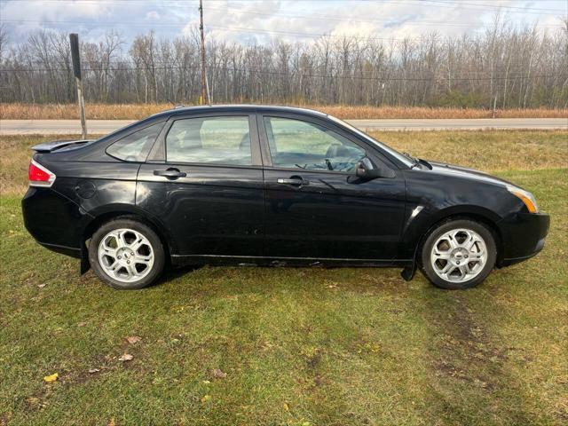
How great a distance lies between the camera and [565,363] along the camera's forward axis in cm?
295

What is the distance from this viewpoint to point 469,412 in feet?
8.22

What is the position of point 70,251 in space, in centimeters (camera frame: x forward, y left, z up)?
(409, 201, -36)

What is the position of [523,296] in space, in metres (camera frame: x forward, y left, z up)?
(3.96, -2.18, -0.77)

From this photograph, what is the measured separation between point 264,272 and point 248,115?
1.60 m

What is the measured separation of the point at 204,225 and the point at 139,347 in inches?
48.4

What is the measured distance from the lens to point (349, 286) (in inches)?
166

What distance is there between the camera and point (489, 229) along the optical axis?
4.06 meters

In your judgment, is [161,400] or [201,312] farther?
[201,312]

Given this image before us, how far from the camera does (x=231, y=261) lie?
4.11 m

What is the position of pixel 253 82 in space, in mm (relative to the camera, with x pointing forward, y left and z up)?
(51562, 3635, 15542)

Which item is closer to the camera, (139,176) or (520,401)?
(520,401)

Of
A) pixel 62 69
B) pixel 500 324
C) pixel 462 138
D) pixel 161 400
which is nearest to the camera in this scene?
pixel 161 400

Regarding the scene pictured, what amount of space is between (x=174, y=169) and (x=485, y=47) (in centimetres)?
5913

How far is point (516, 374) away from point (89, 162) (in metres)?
3.83

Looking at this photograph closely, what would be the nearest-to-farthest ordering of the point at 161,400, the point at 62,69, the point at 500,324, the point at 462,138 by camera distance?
the point at 161,400
the point at 500,324
the point at 462,138
the point at 62,69

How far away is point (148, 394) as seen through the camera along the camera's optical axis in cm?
264

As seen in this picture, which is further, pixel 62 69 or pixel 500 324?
pixel 62 69

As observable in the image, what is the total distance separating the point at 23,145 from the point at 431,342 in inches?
670

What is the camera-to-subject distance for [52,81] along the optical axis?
4919 centimetres

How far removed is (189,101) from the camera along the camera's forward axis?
1833 inches

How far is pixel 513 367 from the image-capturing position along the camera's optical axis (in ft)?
9.57

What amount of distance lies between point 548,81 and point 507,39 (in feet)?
23.9
